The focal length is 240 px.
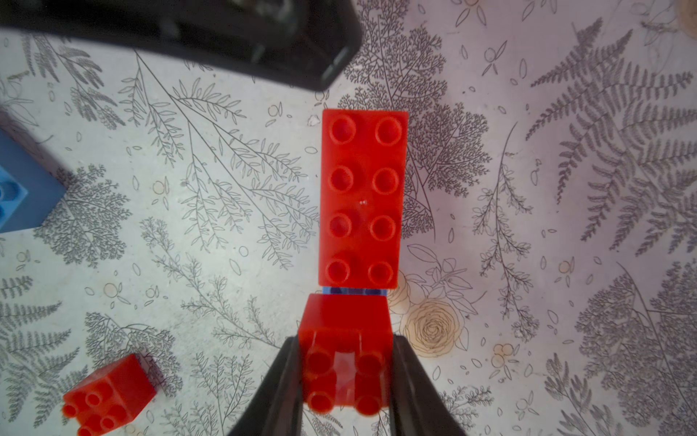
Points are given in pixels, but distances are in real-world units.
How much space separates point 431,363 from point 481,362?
0.03 meters

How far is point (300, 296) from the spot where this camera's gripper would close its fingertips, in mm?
70

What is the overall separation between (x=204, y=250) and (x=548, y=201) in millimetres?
214

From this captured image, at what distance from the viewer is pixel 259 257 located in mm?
153

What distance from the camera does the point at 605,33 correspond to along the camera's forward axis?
0.14 metres

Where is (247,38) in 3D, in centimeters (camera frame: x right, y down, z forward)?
(-1.7, -2.9, 4.3)

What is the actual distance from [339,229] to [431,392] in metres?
0.05

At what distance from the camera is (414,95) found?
14.1 centimetres

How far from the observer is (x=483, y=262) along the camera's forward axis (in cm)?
15.4

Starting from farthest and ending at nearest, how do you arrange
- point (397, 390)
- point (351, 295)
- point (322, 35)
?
point (351, 295) → point (397, 390) → point (322, 35)

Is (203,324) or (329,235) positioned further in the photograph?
(203,324)

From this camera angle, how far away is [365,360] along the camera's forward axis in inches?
3.20

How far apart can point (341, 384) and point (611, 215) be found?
0.19 metres

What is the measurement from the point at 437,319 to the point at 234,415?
0.495 feet

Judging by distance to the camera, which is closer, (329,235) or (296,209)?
(329,235)

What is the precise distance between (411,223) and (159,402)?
203 mm

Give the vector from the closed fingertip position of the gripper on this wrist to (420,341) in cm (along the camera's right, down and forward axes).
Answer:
(4.5, 2.7, 6.7)

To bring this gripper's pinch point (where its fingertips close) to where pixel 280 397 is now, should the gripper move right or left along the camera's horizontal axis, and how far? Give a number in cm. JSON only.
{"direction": "left", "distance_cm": 2.2}

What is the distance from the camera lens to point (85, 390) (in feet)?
0.47

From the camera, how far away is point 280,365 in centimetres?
7.6

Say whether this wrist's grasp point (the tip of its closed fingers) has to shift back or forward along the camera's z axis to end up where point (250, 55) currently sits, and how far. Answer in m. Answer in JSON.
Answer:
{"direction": "back", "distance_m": 0.048}

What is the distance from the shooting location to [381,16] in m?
0.14

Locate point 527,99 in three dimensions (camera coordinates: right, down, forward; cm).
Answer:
(10.6, -6.2, 14.1)

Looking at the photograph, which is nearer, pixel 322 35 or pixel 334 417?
pixel 322 35

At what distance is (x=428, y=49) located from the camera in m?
0.14

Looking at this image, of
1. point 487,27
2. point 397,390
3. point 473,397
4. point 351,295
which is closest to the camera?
point 397,390

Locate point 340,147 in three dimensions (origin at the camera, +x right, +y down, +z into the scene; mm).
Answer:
(-1, -22, 86)
